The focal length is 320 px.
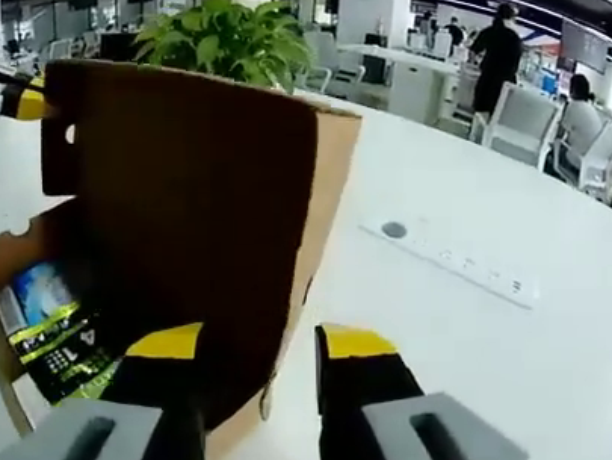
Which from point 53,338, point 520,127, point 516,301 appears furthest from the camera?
point 520,127

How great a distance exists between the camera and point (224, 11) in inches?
19.49

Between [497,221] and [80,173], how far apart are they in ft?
2.103

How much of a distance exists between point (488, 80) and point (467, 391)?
2.417 m

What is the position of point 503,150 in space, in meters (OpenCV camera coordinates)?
(1.247, -0.434, 1.657)

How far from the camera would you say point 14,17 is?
298.8cm

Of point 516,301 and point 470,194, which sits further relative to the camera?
point 470,194

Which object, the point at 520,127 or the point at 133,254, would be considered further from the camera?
the point at 520,127

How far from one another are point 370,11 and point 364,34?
422 mm

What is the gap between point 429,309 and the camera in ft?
1.151

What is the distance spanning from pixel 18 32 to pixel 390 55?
21.484 feet

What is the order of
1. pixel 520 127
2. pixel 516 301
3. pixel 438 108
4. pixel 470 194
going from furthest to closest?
pixel 438 108 → pixel 520 127 → pixel 470 194 → pixel 516 301

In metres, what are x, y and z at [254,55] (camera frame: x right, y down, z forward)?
(-0.096, -0.350, 0.566)

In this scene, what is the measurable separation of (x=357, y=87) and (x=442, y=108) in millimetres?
1120

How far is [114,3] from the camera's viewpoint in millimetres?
4319

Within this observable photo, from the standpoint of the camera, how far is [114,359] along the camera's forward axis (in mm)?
194

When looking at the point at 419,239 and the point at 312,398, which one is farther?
the point at 419,239

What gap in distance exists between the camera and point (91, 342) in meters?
0.198

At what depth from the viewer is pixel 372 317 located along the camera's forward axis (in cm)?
33.8

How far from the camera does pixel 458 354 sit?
0.987 feet

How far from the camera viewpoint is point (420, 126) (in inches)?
35.28

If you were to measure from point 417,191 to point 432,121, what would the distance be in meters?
2.840

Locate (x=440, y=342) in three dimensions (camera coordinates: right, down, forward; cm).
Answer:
(15.0, 12.6, 31.4)
